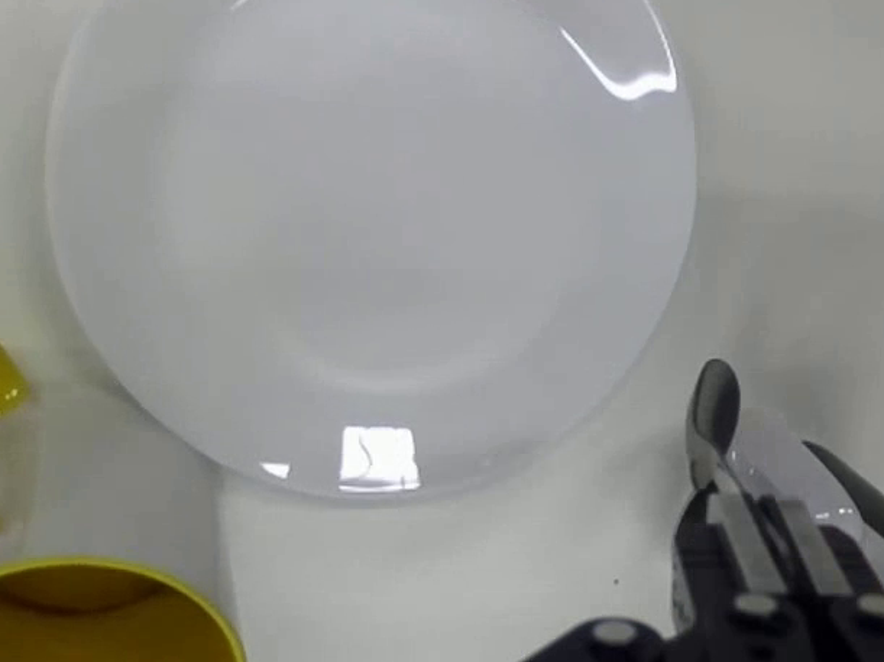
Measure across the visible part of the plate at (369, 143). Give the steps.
Physical span ≈ 18.9 cm
Edge pixels: (48, 210), (692, 210)
Apparent span = 692 − 48 = 644 px
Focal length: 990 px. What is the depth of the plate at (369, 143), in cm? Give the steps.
Distance = focal length × physical span / apparent span = 990 × 18.9 / 644 = 29.1 cm
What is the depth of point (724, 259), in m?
0.359
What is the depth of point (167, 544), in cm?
24.5
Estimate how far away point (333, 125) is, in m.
0.286
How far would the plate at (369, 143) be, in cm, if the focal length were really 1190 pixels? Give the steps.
Distance = focal length × physical span / apparent span = 1190 × 18.9 / 644 = 34.9 cm
